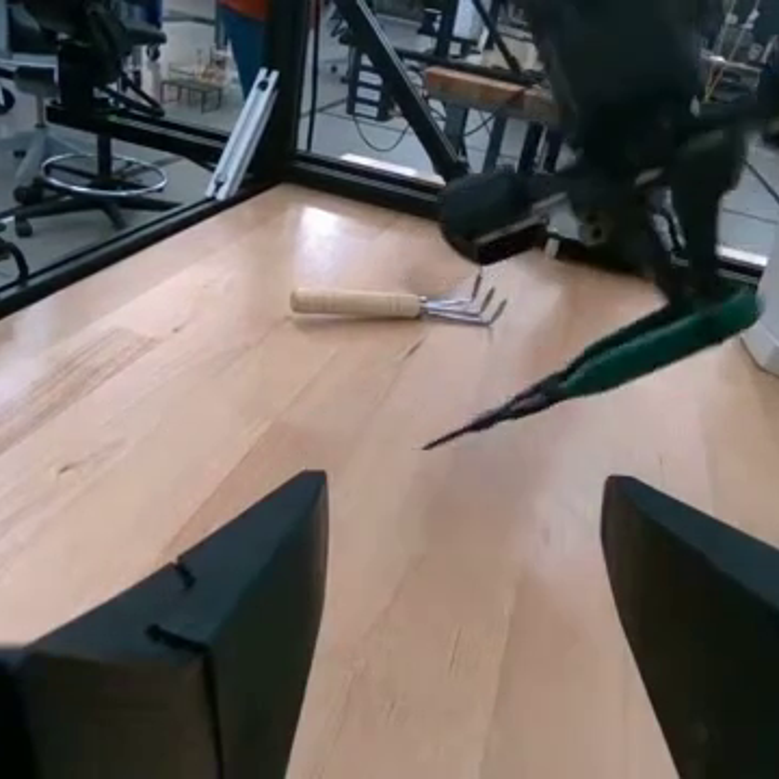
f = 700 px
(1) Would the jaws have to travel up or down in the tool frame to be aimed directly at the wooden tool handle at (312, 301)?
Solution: Down.
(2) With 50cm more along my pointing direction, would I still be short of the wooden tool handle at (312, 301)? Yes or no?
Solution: No.
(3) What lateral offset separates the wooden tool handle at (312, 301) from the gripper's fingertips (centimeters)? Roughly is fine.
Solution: Left 7cm.
